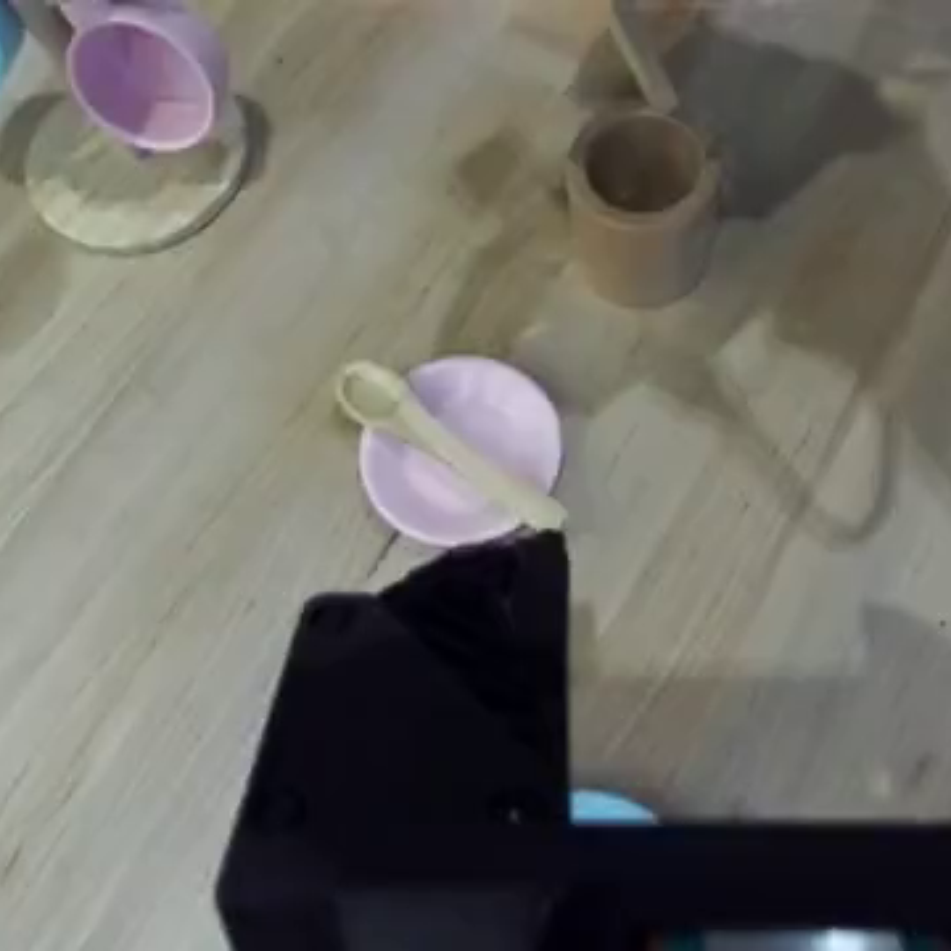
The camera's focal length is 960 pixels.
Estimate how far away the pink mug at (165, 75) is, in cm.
35.8
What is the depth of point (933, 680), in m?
0.35
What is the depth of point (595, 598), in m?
0.36
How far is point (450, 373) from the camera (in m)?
0.39
